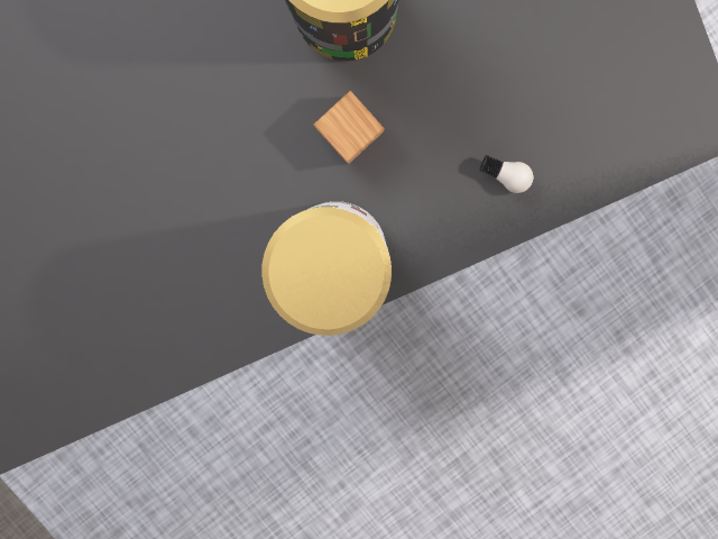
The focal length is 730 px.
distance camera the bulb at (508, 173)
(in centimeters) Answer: 46.6
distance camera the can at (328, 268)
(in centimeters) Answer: 36.9
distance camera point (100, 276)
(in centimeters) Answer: 49.5
